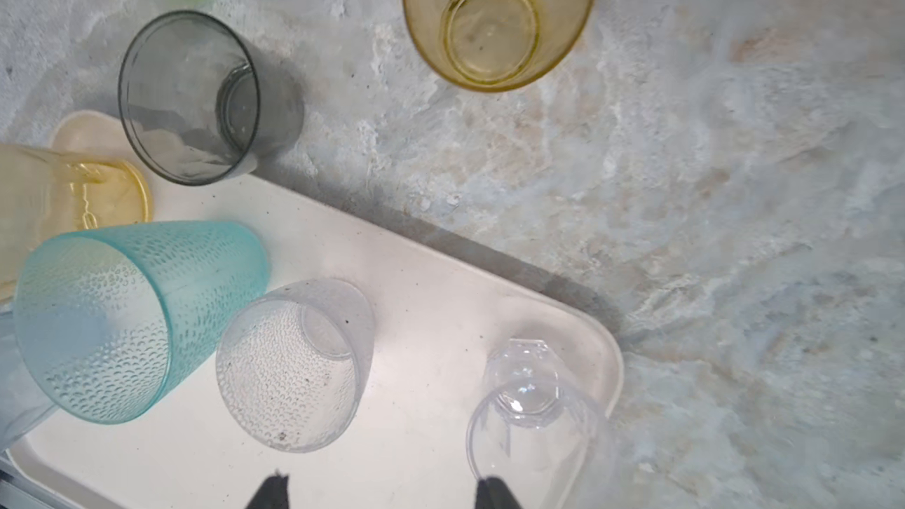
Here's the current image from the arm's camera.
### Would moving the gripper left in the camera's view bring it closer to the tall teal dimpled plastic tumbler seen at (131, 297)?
yes

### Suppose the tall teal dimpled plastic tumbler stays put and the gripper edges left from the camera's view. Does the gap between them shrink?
yes

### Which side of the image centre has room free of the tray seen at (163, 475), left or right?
right

